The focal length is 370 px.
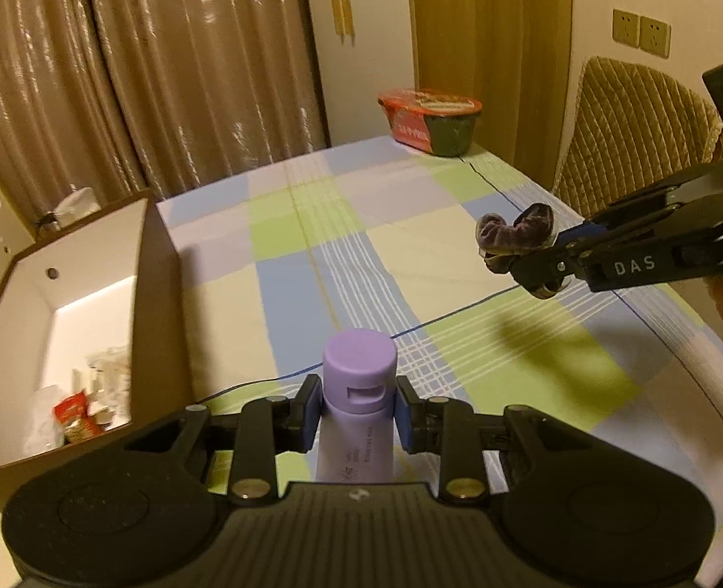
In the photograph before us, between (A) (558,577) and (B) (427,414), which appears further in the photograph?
(B) (427,414)

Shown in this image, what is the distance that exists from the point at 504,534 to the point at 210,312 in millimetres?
396

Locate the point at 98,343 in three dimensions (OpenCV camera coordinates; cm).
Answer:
(-32.9, 6.2, 36.9)

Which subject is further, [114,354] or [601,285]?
[114,354]

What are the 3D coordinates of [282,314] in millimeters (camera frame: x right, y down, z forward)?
(-83, 22, 379)

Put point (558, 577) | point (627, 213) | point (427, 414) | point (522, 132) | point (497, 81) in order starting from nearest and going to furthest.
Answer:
point (558, 577) → point (427, 414) → point (627, 213) → point (497, 81) → point (522, 132)

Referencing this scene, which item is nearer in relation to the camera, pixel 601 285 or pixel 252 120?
pixel 601 285

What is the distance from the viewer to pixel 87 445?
0.530 ft

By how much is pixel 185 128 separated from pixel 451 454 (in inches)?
61.77

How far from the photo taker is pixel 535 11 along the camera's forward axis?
2.026 feet

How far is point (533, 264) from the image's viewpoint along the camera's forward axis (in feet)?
0.635

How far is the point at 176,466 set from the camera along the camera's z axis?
6.2 cm

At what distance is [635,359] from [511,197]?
0.304 m

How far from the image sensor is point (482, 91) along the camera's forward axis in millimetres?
736

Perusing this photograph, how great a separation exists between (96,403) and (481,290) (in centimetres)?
41.7

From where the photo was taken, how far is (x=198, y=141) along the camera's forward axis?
4.370ft

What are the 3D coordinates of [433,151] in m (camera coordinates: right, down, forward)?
(0.125, -0.248, 0.595)

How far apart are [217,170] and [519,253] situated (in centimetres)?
153.8

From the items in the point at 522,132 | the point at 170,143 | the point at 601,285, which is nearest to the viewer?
the point at 601,285

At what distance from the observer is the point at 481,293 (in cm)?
37.2

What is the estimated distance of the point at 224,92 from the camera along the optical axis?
4.053ft

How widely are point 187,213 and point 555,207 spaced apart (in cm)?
58.6

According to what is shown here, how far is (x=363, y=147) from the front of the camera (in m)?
0.659
